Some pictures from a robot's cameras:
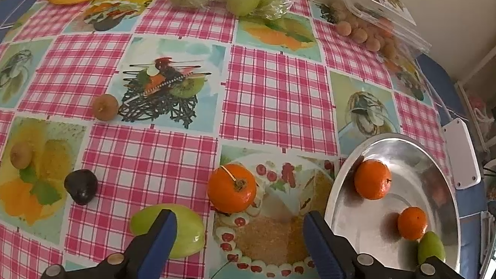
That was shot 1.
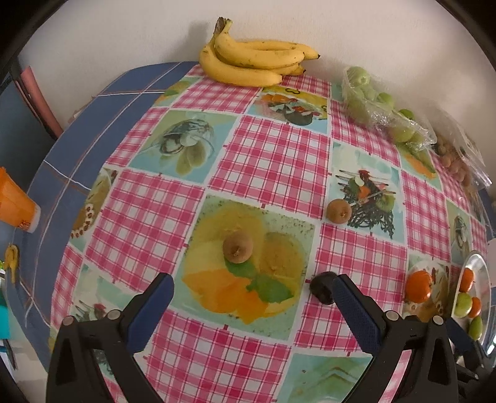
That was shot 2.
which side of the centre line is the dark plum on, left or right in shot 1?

Left.

